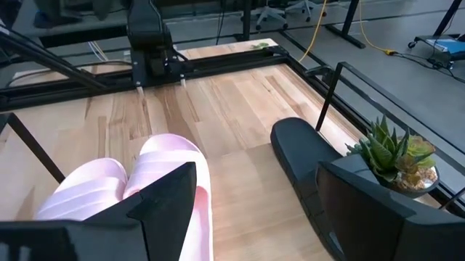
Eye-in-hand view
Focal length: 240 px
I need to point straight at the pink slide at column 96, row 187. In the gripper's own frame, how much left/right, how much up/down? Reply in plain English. Move 174 mm left and 100 mm down.
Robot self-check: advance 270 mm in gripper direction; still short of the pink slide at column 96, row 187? no
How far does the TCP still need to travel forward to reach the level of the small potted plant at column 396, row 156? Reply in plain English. 186 mm ahead.
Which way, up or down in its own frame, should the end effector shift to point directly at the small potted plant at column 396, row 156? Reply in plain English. Go down.
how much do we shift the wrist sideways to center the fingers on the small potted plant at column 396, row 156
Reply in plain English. 202 mm right, roughly.
